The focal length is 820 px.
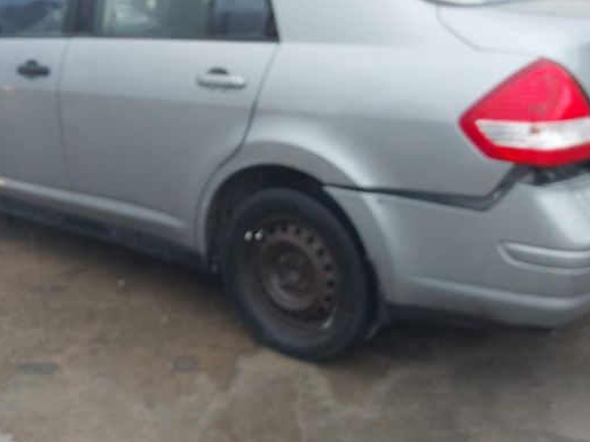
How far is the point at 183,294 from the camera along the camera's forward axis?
3.92m

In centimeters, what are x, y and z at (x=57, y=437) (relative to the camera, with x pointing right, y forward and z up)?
(-80, 279, -73)

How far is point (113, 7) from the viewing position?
11.4 feet

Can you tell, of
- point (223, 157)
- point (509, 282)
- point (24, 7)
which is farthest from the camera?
point (24, 7)

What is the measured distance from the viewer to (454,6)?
2788 mm

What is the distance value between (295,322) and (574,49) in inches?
56.8

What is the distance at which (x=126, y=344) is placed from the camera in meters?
3.43

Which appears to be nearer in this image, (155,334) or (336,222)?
(336,222)

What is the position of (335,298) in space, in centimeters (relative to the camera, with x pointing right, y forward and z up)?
(15, 306, -28)

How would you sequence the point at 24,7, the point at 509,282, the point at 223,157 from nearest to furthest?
1. the point at 509,282
2. the point at 223,157
3. the point at 24,7

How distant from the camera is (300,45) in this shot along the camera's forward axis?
292 cm

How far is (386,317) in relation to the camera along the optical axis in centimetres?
300

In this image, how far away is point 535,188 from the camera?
2.53 metres

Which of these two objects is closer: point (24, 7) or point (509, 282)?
point (509, 282)

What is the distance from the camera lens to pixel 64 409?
117 inches

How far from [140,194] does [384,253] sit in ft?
3.95

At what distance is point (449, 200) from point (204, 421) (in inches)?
44.3

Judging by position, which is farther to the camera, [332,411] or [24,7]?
[24,7]

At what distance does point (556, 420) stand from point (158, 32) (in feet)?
6.88

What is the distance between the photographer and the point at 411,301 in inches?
113

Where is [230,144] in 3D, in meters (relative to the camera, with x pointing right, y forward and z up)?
(-0.24, 3.09, 0.29)

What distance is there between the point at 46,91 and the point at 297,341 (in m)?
1.59

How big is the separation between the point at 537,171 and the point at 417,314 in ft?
2.22
